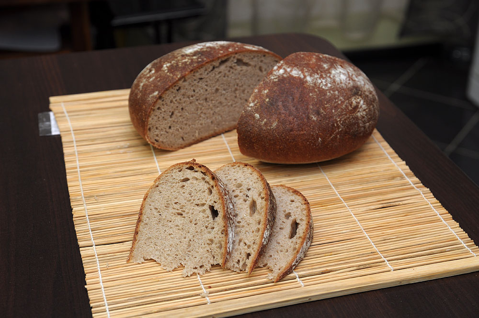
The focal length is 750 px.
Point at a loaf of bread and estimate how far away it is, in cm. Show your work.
Location: (196, 91)
Endpoints: (134, 124), (272, 52)
Size in pixels = √((272 − 134)² + (124 − 52)²) = 156 px
Actual size ≈ 19.0 cm
Distance from the camera = focal length × actual size ÷ size in pixels = 750 × 19.0 ÷ 156 = 91.3 cm
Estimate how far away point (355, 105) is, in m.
0.87
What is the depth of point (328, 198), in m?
0.84
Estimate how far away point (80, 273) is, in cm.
74.6
